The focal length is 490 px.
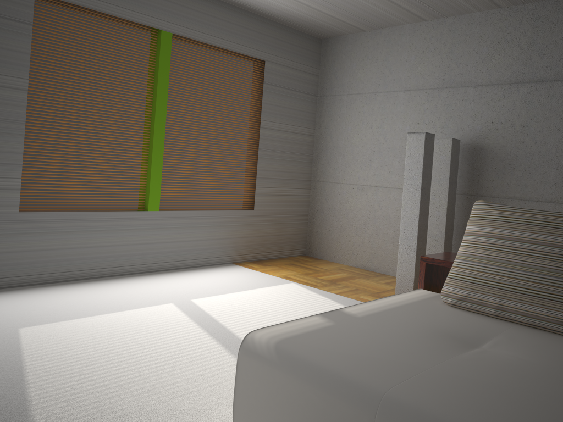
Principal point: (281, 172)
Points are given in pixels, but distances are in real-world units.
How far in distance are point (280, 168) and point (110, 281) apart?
272 cm

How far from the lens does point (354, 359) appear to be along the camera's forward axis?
183cm

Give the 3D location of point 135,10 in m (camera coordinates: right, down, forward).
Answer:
(-1.48, -1.64, 4.94)

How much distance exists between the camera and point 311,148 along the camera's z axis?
7.00 metres

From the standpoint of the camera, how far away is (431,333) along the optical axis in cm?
221

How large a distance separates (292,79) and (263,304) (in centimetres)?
338

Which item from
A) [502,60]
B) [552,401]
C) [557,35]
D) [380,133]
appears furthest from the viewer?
[380,133]

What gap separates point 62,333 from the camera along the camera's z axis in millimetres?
3274

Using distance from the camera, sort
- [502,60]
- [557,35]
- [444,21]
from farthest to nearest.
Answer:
[444,21]
[502,60]
[557,35]

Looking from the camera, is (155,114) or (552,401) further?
(155,114)

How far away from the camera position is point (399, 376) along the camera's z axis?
1706 millimetres

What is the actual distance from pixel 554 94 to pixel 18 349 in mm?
5084

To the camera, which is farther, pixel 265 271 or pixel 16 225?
pixel 265 271

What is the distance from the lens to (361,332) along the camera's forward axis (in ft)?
7.07

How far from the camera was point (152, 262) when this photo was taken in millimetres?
5241

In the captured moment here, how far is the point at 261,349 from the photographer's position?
1.95m

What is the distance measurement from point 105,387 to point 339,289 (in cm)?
298

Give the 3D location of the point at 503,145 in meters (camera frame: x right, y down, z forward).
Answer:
(2.37, -0.28, 5.19)

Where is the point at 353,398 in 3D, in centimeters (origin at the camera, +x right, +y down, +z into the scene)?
(24, 75, 162)

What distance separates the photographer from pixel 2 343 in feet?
9.92

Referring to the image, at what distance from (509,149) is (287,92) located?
2865 mm

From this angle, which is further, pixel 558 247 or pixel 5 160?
pixel 5 160

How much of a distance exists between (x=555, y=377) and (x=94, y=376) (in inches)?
88.7
